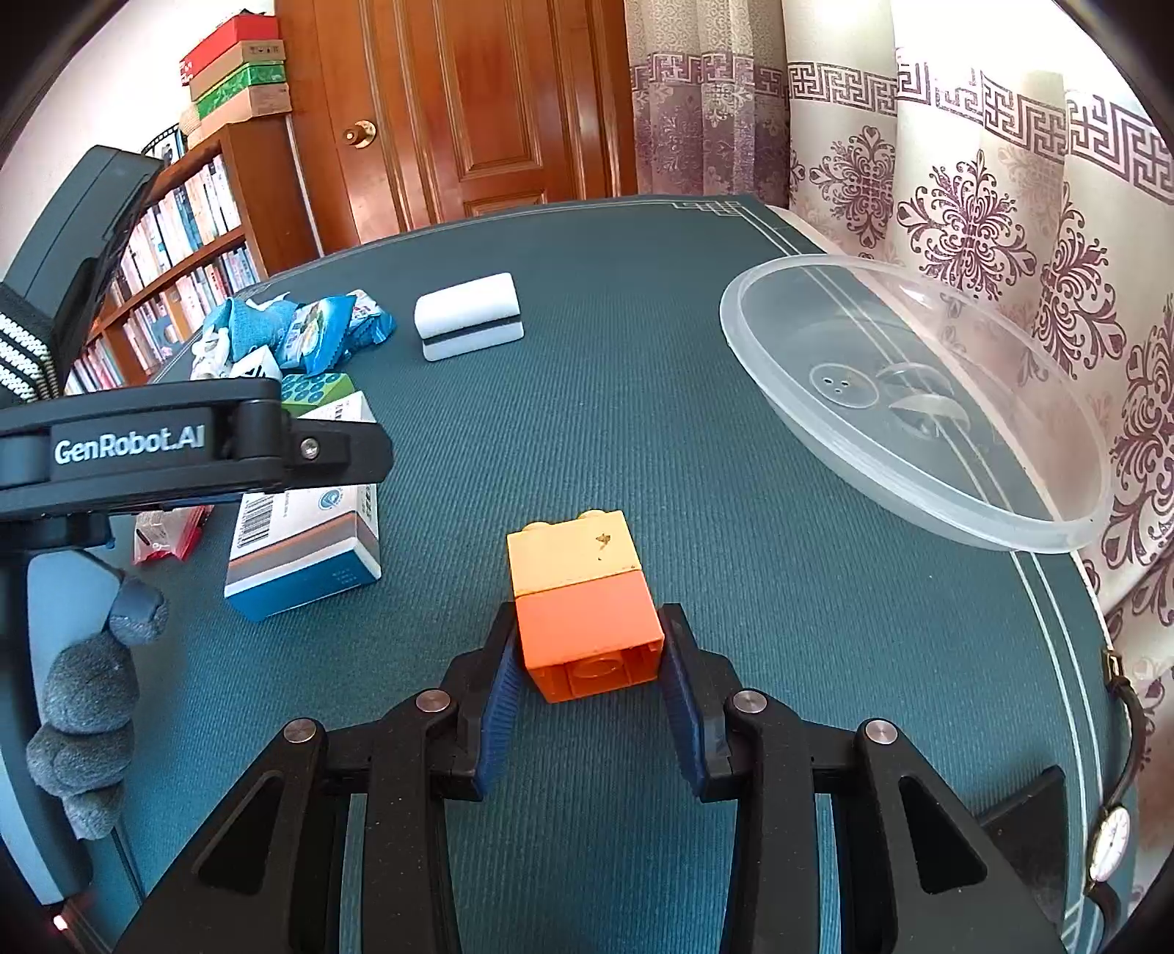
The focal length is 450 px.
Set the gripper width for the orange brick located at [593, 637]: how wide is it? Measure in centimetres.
3.1 centimetres
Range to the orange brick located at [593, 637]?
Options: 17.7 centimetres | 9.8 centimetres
9.8 centimetres
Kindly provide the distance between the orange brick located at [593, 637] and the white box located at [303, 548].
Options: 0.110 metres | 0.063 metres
0.110 metres
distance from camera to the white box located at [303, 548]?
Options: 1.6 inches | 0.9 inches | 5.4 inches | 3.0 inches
5.4 inches
